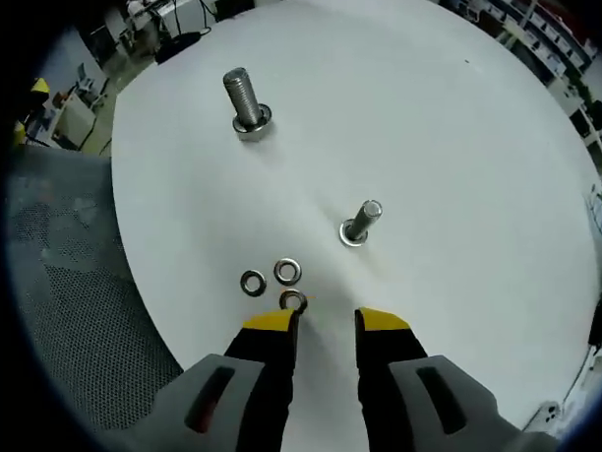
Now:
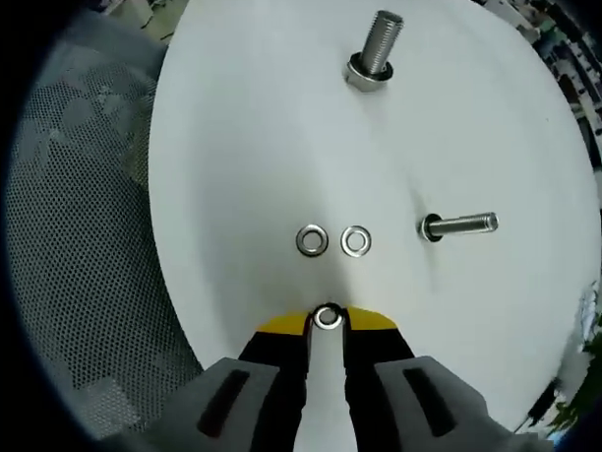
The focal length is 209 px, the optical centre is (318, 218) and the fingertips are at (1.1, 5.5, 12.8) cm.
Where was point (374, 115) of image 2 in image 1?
[269, 158]
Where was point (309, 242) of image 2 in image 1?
[251, 284]
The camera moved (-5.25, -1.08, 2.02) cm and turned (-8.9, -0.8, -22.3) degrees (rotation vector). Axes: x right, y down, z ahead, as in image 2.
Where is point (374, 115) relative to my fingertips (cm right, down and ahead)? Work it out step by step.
Match in image 1: (269, 158)
Lens distortion: too large to triangulate
Estimated depth ~ 13.7 cm
Right of the camera ~ 4.1 cm
Down from the camera ~ -7.6 cm
Offset = (right, down, depth) - fingertips = (4.1, -7.6, 13.7) - (1.1, 5.5, 12.8) = (3.0, -13.1, 0.9) cm
Between the fingers? no
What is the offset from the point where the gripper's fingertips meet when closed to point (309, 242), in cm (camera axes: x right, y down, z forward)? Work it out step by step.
Match in image 1: (251, 284)
Lens distortion: too large to triangulate
Estimated depth ~ 12.5 cm
Right of the camera = (x - centre x) * depth / focal length = (309 - 318) * 12.5 / 209 = -0.5 cm
Down from the camera = (y - centre y) * depth / focal length = (242 - 218) * 12.5 / 209 = 1.4 cm
Offset = (right, down, depth) - fingertips = (-0.5, 1.4, 12.5) - (1.1, 5.5, 12.8) = (-1.6, -4.1, -0.3) cm
Between the fingers? no
